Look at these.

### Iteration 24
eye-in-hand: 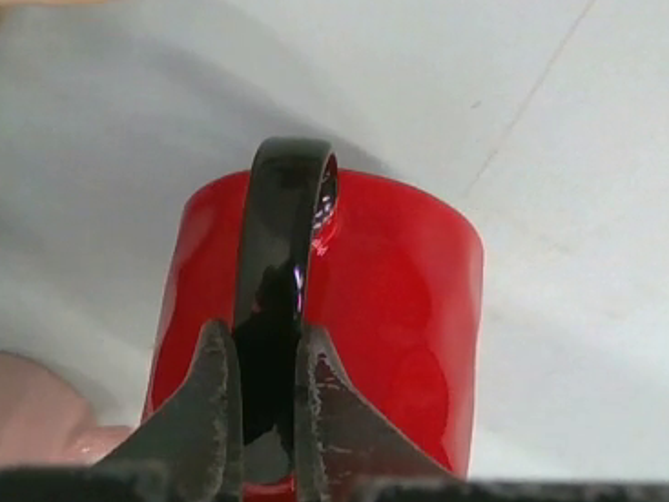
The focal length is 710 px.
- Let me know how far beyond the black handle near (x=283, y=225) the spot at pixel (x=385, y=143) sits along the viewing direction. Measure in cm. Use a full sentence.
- Seen from the camera, the spot at pixel (x=385, y=143) lies further off than the black handle near (x=283, y=225) by about 9.6cm.

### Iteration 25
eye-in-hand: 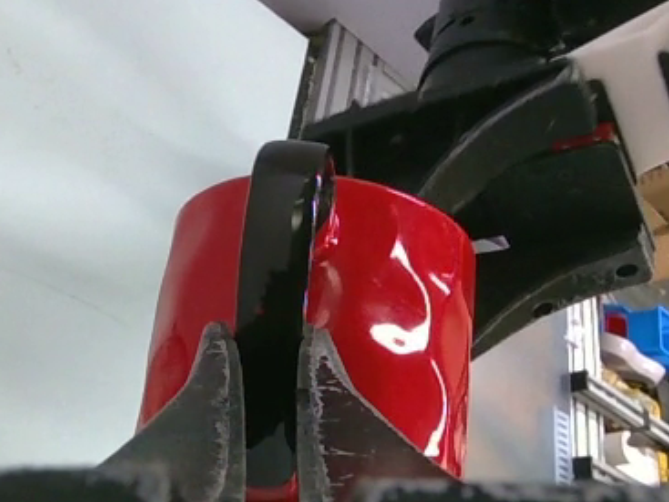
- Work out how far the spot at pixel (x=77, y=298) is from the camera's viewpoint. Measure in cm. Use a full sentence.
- The spot at pixel (x=77, y=298) appears at a camera distance of 53.8cm.
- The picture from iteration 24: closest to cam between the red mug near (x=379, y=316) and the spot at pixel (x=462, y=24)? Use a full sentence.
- Out of the red mug near (x=379, y=316) and the spot at pixel (x=462, y=24), closest to the camera is the red mug near (x=379, y=316).
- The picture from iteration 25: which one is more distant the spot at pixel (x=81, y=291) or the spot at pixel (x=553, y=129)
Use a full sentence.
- Of the spot at pixel (x=81, y=291) and the spot at pixel (x=553, y=129), the one farther from the camera is the spot at pixel (x=81, y=291).
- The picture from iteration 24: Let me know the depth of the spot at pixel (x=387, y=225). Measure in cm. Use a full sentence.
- The spot at pixel (x=387, y=225) appears at a camera distance of 17.3cm.
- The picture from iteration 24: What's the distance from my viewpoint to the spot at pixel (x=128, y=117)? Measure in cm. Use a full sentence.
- The z-distance from the camera to the spot at pixel (x=128, y=117) is 23.6cm.
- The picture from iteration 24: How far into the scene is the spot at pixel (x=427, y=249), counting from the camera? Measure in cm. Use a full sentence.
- The spot at pixel (x=427, y=249) appears at a camera distance of 17.9cm.
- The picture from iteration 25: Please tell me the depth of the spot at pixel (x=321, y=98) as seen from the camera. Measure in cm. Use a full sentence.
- The depth of the spot at pixel (x=321, y=98) is 83.0cm.
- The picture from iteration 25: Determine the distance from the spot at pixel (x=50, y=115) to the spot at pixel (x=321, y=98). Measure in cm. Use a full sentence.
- The Euclidean distance from the spot at pixel (x=50, y=115) to the spot at pixel (x=321, y=98) measures 34.5cm.
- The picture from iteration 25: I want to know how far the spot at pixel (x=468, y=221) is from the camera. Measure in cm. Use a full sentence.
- The camera is separated from the spot at pixel (x=468, y=221) by 27.6cm.
